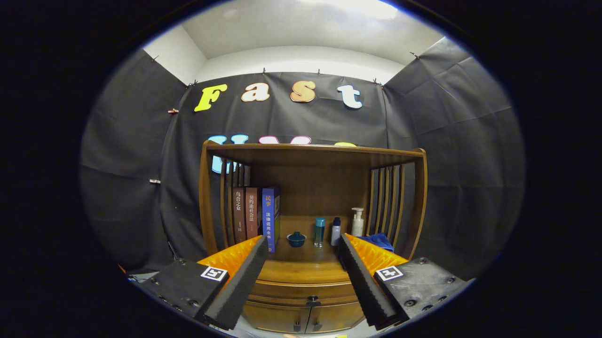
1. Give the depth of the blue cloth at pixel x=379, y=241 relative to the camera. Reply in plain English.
Along the camera's viewing axis, the blue cloth at pixel x=379, y=241 is 44.4 centimetres out.
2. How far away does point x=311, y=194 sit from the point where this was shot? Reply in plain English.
The estimated depth of point x=311, y=194 from the camera is 68.4 centimetres.
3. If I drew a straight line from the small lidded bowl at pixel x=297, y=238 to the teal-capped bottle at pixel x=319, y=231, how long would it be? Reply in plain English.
The segment joining the small lidded bowl at pixel x=297, y=238 and the teal-capped bottle at pixel x=319, y=231 has a length of 9.4 centimetres.
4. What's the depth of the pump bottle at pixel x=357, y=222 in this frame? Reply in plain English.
The camera depth at the pump bottle at pixel x=357, y=222 is 57.5 centimetres.
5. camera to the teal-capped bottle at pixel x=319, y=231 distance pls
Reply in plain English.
The estimated depth of the teal-capped bottle at pixel x=319, y=231 from the camera is 56.6 centimetres.
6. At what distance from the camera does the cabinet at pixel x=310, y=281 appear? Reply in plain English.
The distance from the camera to the cabinet at pixel x=310, y=281 is 32.8 centimetres.
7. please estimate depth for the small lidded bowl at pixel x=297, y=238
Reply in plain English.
The distance from the camera to the small lidded bowl at pixel x=297, y=238 is 55.4 centimetres.
